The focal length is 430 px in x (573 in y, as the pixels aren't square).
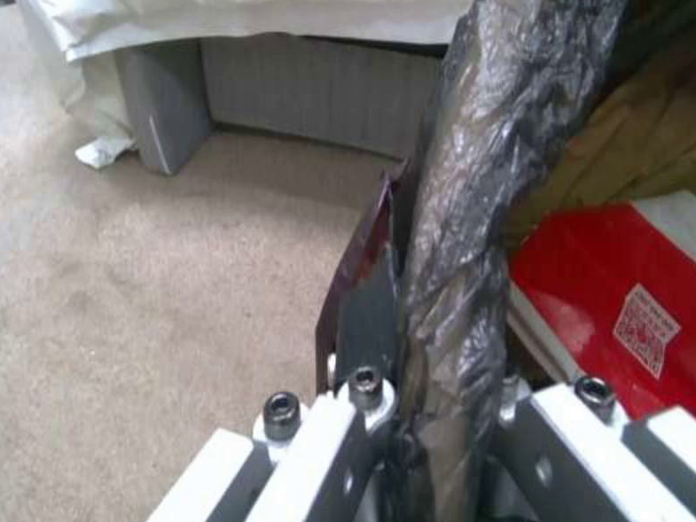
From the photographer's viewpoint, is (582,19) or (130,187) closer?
(582,19)

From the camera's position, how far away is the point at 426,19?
463mm

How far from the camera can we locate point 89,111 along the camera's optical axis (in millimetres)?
694

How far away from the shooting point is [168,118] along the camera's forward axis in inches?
27.25

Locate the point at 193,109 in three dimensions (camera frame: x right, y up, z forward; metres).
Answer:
(-0.257, 0.191, 0.737)

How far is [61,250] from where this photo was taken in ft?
2.029

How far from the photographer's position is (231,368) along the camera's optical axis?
504 mm

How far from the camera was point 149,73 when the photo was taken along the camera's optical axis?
642 mm

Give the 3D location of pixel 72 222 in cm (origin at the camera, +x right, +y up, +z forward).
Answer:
(-40.6, 4.3, 65.5)

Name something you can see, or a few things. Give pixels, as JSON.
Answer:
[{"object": "red packet", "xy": [654, 320]}]

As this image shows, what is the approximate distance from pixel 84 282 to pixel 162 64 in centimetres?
26.2

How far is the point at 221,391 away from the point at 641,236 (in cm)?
41.5

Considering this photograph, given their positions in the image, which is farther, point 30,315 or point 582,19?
point 30,315

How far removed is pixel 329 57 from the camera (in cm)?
67.9

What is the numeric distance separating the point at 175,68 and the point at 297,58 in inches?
7.38

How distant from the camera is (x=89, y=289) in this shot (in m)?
0.575

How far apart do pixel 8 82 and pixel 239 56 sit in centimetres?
56.1
